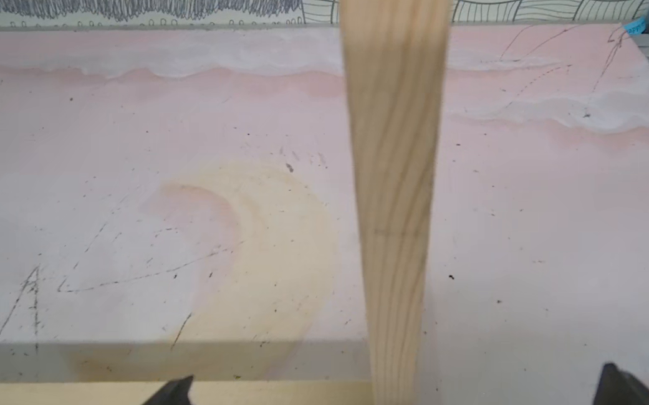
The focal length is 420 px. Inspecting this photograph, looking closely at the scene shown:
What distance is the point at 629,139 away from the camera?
10.95 inches

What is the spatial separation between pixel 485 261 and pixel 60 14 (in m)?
0.519

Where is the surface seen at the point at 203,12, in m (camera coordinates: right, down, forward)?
(-0.130, -0.198, 0.473)

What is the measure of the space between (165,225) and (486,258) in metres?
0.201

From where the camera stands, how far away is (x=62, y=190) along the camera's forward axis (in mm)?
320

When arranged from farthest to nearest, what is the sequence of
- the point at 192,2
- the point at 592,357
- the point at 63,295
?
1. the point at 192,2
2. the point at 63,295
3. the point at 592,357

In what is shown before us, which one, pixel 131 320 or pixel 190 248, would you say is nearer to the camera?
pixel 131 320

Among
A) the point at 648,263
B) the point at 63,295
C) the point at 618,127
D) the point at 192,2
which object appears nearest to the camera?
the point at 648,263

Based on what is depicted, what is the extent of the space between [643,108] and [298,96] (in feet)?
0.932

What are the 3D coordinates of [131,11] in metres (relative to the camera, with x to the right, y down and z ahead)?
(-0.209, -0.199, 0.486)

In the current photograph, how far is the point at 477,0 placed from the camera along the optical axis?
1.372ft

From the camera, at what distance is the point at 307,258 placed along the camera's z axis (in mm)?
257

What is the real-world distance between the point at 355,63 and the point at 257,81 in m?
0.344

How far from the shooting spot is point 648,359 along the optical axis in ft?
0.627

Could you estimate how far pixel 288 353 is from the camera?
22.4cm

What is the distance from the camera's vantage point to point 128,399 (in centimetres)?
18.1

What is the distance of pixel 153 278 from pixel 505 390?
19.9cm

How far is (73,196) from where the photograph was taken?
1.033 ft

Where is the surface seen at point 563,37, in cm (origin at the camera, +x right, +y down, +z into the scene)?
(23.5, -15.1, 36.7)

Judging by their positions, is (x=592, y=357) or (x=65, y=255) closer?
(x=592, y=357)

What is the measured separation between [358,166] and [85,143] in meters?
0.344

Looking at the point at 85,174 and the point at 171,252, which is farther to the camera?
the point at 85,174

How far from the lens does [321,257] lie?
256 mm
